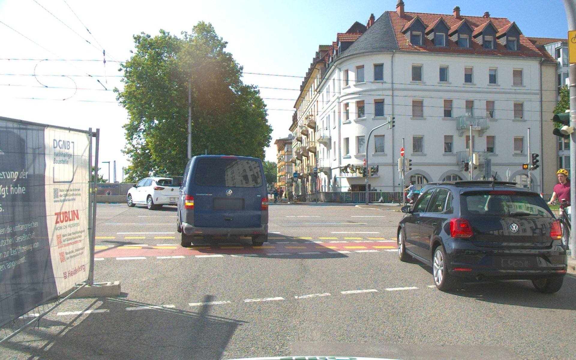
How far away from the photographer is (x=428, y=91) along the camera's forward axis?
48.4 metres

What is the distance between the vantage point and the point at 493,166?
49.8 meters

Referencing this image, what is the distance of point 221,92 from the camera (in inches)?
1767

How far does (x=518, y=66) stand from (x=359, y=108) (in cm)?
1694

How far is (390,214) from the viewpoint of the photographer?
22.0 meters

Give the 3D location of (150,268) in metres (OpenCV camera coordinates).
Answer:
(-2.30, 1.41, 7.83)

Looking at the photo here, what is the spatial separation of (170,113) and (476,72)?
30717 mm

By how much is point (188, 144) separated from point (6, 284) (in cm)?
4092

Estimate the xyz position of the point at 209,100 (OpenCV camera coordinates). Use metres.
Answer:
(-7.70, -6.74, 44.69)

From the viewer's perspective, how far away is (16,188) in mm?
4448

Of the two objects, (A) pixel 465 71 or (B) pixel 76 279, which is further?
(A) pixel 465 71

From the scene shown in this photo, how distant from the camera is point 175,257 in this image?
29.8 feet

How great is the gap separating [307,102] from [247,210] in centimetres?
7018

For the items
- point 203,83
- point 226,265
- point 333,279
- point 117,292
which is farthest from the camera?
point 203,83

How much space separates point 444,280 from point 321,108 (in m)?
59.3

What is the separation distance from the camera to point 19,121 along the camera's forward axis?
4545 millimetres

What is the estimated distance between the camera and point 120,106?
43.9 m

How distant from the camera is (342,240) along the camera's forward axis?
12.3 meters

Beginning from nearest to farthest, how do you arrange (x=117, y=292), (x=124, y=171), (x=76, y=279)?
1. (x=76, y=279)
2. (x=117, y=292)
3. (x=124, y=171)

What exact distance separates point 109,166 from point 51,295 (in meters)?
48.8

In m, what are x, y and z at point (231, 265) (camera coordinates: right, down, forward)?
(-1.04, 1.44, 8.23)

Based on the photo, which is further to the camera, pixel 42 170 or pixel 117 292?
pixel 117 292

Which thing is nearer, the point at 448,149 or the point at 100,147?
the point at 100,147
